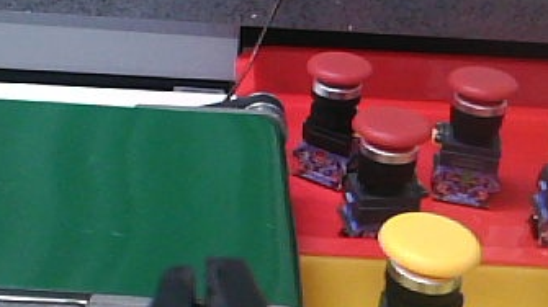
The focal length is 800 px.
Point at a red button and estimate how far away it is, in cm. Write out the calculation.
Location: (385, 126)
Opposite edges: (355, 129), (431, 129)
Span in the image = 431 - 355 = 76 px
Real span: about 3.6 cm
Depth = focal length * real span / span in the image = 800 * 3.6 / 76 = 37.9 cm
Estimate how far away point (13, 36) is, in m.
0.59
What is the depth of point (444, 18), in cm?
56.2
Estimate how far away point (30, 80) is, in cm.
61.3
